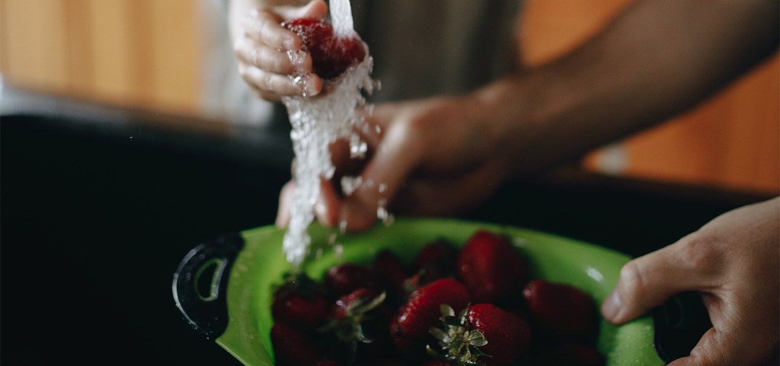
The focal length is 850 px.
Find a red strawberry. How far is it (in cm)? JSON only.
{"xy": [326, 47], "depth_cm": 38.7}
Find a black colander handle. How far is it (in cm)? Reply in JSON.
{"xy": [206, 284], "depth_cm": 47.3}
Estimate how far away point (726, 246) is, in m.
0.387
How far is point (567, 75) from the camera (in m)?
0.688
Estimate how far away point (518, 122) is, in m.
0.674
